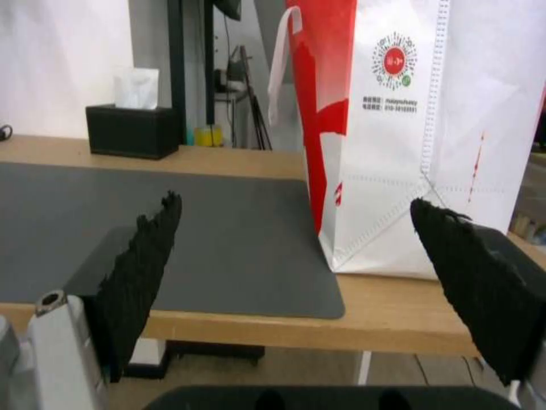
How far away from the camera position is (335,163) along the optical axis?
1.104 ft

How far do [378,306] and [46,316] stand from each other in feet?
1.057

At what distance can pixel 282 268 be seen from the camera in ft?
1.214

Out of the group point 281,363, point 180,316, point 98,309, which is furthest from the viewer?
point 281,363

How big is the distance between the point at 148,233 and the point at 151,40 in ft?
3.405

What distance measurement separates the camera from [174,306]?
304 millimetres

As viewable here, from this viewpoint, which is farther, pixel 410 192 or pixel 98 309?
pixel 410 192

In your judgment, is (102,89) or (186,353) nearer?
(102,89)

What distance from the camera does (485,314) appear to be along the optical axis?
0.286ft

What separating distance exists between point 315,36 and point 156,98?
0.578 m

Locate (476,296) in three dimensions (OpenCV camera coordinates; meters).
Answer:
(0.068, 0.023, 0.091)

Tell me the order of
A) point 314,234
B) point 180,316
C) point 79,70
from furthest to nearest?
point 79,70, point 314,234, point 180,316

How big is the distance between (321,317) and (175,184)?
0.410 m

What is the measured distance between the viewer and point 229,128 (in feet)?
6.865

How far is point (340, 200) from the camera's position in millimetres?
340

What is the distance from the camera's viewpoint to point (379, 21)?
0.976 feet

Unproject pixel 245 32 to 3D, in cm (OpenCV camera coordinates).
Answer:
(-28.3, -134.6, 284.7)

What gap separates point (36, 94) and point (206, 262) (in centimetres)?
91.1

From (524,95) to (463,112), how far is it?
0.060m

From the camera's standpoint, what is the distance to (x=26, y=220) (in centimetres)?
43.6

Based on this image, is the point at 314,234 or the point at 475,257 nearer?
the point at 475,257

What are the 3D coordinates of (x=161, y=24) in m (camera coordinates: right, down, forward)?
(-0.410, -0.504, 1.013)

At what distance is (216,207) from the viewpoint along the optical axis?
0.509m
